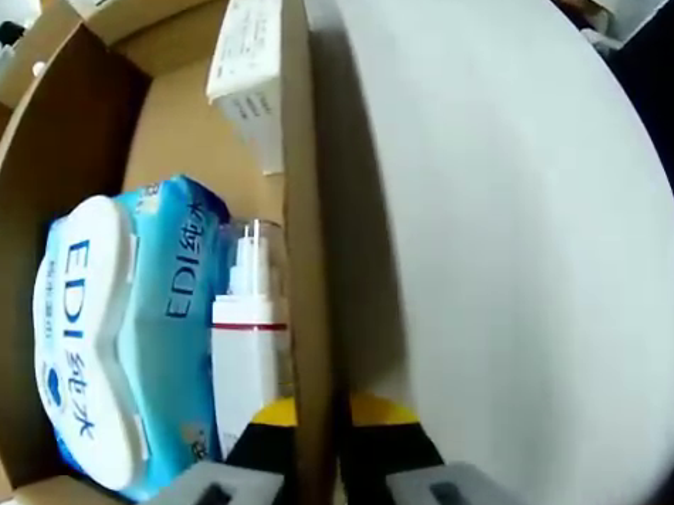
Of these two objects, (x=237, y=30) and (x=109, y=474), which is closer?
(x=109, y=474)

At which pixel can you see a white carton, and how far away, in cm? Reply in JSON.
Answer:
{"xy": [250, 54], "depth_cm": 9.4}

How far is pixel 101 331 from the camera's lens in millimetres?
75

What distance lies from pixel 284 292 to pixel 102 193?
0.16 metres

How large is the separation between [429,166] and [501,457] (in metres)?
0.16

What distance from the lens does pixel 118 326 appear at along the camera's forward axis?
0.08 m

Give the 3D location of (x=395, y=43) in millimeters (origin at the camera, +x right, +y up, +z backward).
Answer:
(43, 150, -175)

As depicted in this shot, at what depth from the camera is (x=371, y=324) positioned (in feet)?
0.44

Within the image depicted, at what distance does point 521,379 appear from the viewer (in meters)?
0.12

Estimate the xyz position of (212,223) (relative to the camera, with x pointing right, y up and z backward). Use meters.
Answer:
(-0.052, 0.013, -0.117)

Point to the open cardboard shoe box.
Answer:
(30, 202)

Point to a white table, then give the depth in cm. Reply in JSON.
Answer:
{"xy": [490, 202], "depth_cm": 14.3}

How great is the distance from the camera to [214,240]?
0.386 ft

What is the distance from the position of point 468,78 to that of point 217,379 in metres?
0.22

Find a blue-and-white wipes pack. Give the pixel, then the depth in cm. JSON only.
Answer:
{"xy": [117, 331], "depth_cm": 7.9}

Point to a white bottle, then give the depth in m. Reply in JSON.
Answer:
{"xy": [247, 345], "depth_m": 0.104}

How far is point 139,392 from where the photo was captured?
7.5 centimetres

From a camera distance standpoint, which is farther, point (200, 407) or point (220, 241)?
point (220, 241)

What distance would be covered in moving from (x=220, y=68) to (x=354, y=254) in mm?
102

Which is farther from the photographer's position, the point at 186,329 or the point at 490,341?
the point at 490,341

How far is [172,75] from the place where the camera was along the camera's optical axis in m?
0.19

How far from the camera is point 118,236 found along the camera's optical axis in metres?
0.09
